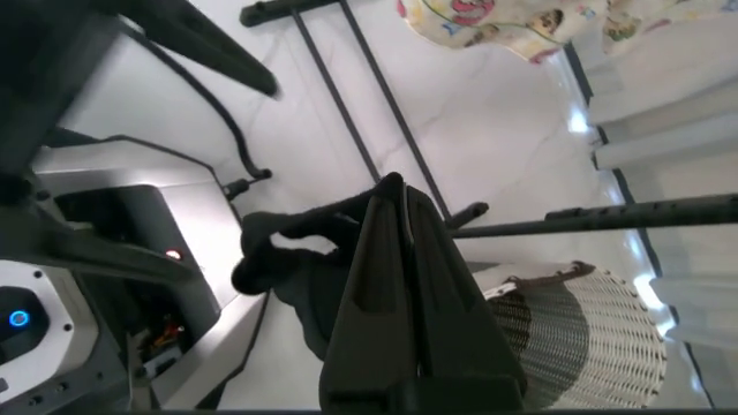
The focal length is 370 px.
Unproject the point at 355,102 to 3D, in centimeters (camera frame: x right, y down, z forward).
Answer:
(-2.8, -28.6, 101.1)

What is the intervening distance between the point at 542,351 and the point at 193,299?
2.563 ft

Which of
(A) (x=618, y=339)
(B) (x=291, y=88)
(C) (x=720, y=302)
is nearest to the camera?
(A) (x=618, y=339)

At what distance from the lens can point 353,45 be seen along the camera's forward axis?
1024mm

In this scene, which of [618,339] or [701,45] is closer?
[618,339]

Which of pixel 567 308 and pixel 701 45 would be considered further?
pixel 701 45

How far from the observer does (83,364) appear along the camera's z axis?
0.381 m

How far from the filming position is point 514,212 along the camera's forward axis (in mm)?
1141

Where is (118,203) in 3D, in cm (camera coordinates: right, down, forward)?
(-41.6, -0.7, 62.2)

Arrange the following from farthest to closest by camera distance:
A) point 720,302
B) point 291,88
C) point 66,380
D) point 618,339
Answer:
point 720,302 → point 291,88 → point 618,339 → point 66,380

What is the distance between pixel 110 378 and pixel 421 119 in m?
0.914

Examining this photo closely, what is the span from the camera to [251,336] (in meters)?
0.645

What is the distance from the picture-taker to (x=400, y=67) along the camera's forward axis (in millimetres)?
1064

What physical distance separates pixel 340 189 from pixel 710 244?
1.125m

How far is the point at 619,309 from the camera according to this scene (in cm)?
70.7

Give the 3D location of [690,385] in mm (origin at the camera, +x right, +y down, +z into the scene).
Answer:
(1147, 630, 1304)

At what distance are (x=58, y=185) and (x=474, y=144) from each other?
38.64 inches

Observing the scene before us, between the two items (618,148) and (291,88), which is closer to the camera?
(291,88)

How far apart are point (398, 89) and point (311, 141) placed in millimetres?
297

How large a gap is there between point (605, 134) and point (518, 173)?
0.360m

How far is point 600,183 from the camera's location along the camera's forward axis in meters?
1.259

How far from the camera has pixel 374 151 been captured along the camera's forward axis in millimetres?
1014

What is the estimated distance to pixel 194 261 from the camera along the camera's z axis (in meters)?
0.619
